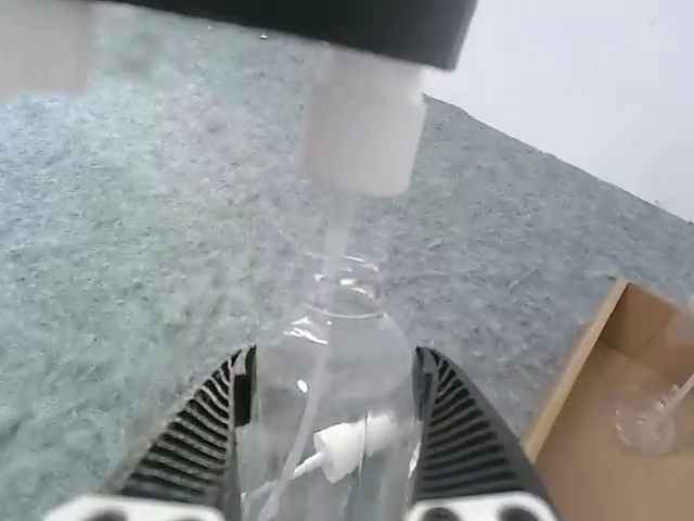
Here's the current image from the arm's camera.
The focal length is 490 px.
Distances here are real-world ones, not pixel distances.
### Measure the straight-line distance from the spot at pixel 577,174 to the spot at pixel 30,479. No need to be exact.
Approximately 448 mm

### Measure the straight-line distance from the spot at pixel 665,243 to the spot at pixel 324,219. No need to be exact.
Approximately 268 mm

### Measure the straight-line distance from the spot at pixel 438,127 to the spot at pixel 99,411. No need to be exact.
Approximately 373 mm

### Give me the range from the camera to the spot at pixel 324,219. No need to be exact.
Approximately 361 mm

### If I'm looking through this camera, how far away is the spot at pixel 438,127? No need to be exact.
Approximately 476 mm

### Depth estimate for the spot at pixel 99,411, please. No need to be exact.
Approximately 242 mm

